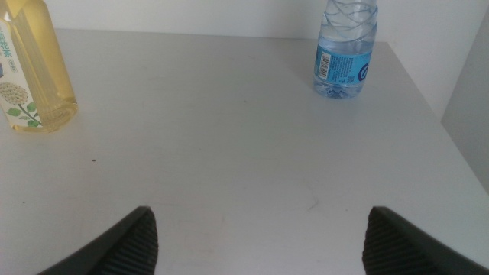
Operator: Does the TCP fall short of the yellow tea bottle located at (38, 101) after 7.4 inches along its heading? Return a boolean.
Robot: True
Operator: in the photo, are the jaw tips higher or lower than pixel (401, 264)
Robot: Higher
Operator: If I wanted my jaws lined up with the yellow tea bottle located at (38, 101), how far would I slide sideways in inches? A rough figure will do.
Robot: 9 inches to the left
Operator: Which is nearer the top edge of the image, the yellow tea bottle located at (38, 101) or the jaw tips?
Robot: The yellow tea bottle located at (38, 101)
